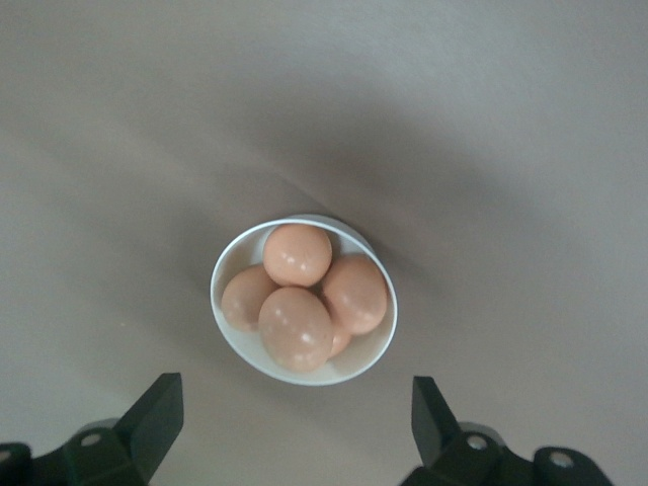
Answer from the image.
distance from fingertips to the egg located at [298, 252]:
8 centimeters
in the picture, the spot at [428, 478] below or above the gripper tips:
Below
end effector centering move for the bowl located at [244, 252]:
Left by 4 centimeters / up by 4 centimeters
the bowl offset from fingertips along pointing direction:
10 centimeters
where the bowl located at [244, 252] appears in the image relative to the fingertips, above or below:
Above
